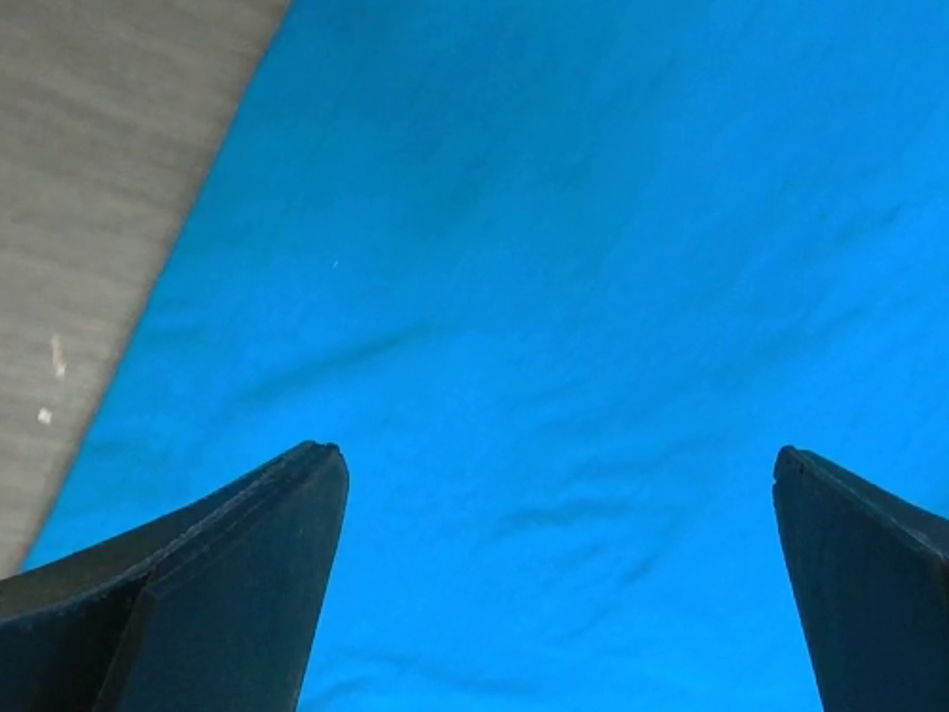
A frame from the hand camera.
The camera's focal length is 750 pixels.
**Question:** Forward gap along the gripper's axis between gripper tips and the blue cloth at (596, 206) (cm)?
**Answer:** approx. 9.7 centimetres

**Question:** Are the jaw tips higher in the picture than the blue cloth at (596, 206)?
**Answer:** no

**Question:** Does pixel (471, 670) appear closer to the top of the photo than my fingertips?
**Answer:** no

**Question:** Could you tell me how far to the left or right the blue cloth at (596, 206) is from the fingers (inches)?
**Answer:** right: 0.4 inches

